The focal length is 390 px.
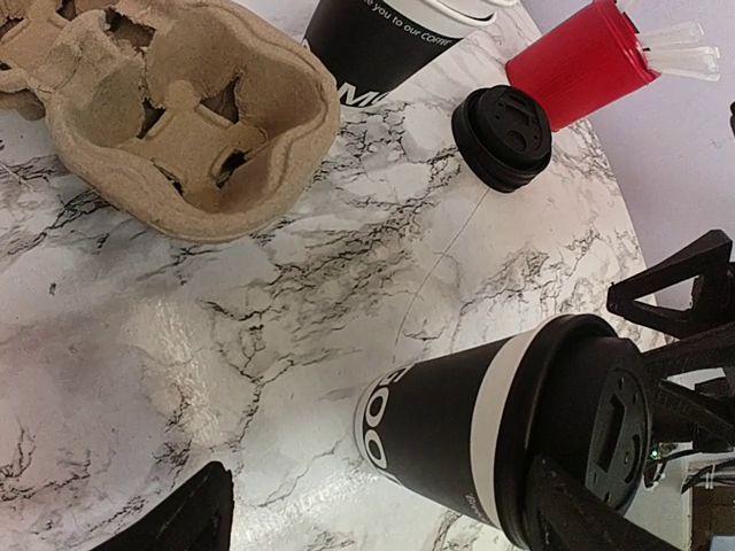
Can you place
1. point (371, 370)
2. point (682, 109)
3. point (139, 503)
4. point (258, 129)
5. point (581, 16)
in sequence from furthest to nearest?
point (682, 109), point (581, 16), point (371, 370), point (258, 129), point (139, 503)

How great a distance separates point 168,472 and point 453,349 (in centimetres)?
17.7

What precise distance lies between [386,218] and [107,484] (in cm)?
20.8

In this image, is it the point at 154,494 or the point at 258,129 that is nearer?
the point at 154,494

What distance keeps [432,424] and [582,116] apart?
0.409 meters

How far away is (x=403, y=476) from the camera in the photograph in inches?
5.88

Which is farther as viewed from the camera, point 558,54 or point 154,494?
point 558,54

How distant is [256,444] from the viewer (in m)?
0.164

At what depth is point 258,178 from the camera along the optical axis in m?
0.136

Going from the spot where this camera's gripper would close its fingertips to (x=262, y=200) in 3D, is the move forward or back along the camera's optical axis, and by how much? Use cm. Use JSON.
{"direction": "forward", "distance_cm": 3.5}

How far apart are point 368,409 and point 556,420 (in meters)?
0.105

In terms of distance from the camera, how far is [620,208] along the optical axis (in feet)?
1.581

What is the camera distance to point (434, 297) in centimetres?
24.2

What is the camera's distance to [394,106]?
0.266 meters

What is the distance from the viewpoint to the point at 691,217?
1.497 feet

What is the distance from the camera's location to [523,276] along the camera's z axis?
29.9 centimetres

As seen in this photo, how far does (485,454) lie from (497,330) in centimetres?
17.6

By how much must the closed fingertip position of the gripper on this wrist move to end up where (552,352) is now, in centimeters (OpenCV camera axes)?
(5.1, -3.3, 1.0)

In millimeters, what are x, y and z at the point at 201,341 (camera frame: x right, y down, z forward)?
(-78, 26, 162)

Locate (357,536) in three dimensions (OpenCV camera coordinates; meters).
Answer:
(-0.009, 0.136, 0.177)

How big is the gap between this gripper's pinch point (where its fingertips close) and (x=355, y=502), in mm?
109

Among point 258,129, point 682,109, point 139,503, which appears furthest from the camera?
point 682,109

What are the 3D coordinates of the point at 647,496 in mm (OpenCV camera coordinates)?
(369, 288, 380)

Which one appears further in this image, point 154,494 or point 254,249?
point 254,249

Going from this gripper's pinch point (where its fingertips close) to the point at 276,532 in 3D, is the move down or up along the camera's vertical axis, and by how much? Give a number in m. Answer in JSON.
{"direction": "down", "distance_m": 0.067}

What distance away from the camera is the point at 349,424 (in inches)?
7.54

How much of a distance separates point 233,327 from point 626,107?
64.8cm
